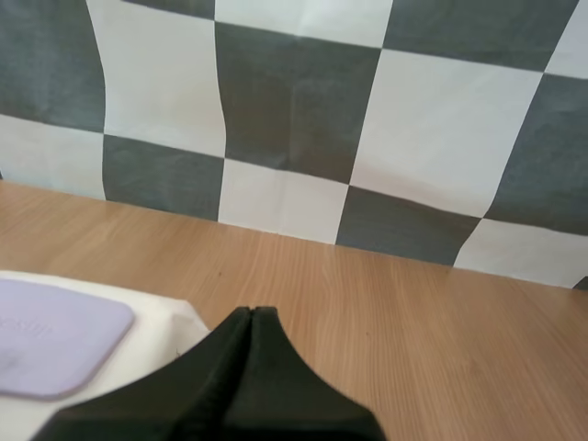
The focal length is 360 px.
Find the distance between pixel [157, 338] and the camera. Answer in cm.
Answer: 19.3 cm
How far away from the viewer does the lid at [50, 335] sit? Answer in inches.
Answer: 7.1 in
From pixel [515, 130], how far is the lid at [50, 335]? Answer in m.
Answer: 0.416 m
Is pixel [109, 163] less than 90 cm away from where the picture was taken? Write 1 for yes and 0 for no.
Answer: 1
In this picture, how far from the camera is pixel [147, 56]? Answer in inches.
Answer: 14.8 in
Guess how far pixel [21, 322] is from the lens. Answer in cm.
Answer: 18.6 cm
